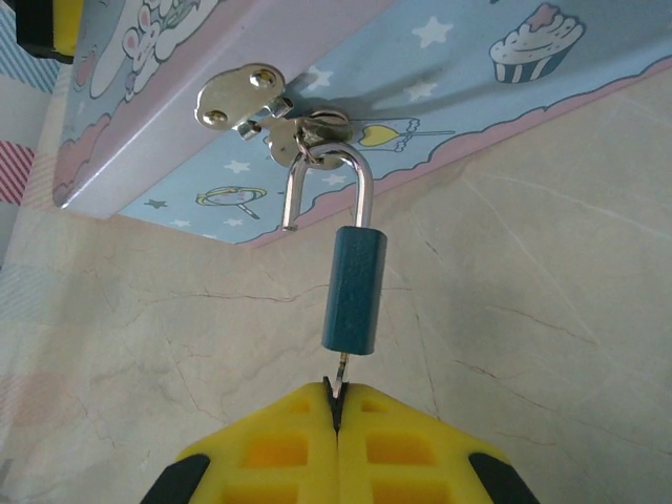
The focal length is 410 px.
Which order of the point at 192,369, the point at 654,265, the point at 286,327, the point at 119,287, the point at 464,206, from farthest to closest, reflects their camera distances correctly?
the point at 119,287 → the point at 192,369 → the point at 286,327 → the point at 464,206 → the point at 654,265

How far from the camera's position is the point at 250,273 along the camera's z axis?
0.178m

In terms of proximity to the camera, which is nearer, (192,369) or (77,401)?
(192,369)

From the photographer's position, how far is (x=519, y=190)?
0.107 metres

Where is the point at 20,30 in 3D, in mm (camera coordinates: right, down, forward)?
(-150, -108, 198)

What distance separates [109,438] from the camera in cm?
23.7

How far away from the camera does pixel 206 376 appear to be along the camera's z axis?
18.5 cm

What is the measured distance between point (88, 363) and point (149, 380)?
95 millimetres

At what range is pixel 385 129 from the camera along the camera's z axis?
0.104m

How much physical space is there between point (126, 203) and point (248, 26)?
75 mm

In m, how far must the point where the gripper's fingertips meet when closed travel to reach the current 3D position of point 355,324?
0.023

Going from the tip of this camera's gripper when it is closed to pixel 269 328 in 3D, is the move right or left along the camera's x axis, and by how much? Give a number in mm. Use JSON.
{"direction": "left", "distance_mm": 26}

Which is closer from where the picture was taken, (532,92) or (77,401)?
(532,92)

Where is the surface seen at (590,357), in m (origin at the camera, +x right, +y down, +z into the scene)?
(0.056, 0.023, 0.089)

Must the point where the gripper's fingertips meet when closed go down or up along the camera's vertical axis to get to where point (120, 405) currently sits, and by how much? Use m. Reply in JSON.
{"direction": "down", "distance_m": 0.053}

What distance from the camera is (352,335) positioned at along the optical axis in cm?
8.3

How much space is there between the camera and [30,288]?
43.2cm

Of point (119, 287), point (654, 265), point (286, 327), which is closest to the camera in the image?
point (654, 265)

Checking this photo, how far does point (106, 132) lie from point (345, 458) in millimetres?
99

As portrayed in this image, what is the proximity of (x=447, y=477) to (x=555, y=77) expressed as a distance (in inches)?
3.36

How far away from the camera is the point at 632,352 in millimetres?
84

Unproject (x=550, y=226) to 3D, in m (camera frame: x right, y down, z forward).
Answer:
(0.054, -0.007, 0.100)

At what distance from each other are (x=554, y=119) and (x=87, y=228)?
354 mm

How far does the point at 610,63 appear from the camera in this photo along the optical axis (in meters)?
0.088

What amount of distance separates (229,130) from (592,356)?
95 millimetres

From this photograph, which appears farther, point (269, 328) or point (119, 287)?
point (119, 287)

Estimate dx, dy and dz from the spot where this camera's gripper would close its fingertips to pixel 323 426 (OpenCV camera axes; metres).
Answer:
(-0.003, -0.005, -0.021)
